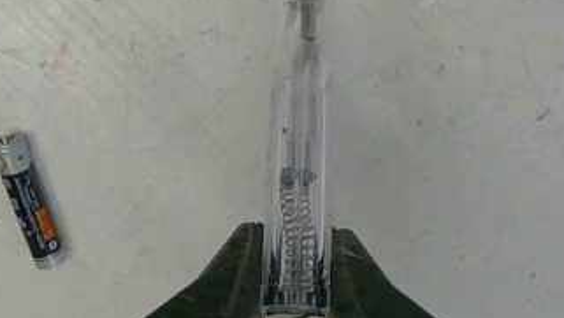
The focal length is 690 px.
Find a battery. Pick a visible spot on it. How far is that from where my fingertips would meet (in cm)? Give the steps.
Where the fingertips would meet: pixel (293, 243), depth ~ 14.9 cm
Battery: pixel (13, 153), depth ~ 20.1 cm
Forward = object depth - fingertip depth = 20.1 - 14.9 = 5.2 cm
Right of the fingertips ~ -8.3 cm
Down from the fingertips ~ -1.9 cm
Total distance = sqrt(forward**2 + right**2 + down**2) = sqrt(5.2**2 + (-8.3)**2 + (-1.9)**2) = 10.0 cm
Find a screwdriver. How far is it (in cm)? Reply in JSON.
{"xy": [297, 220], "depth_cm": 12.9}
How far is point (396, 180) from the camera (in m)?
0.224
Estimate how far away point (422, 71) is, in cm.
21.2
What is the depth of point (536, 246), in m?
0.238
